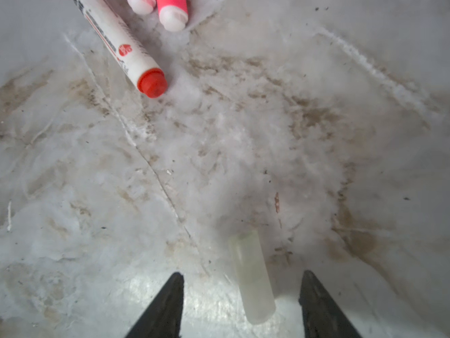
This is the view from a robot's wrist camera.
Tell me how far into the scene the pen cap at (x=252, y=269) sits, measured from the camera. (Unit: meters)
0.117 meters.
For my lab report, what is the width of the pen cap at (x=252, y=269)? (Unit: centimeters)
1.7 centimeters.
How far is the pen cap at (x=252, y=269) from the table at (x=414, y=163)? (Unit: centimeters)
9.1 centimeters.
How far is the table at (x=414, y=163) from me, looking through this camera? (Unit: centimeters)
10.4 centimeters.
